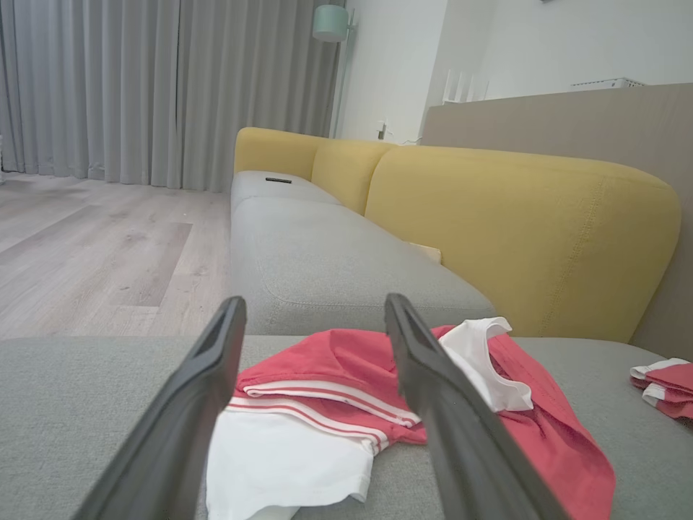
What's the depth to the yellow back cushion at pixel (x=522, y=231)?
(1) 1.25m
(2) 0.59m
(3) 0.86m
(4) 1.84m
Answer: 3
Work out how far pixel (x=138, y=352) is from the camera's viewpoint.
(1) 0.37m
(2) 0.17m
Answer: 1
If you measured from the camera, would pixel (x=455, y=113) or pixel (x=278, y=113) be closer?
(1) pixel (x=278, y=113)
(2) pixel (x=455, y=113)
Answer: 2
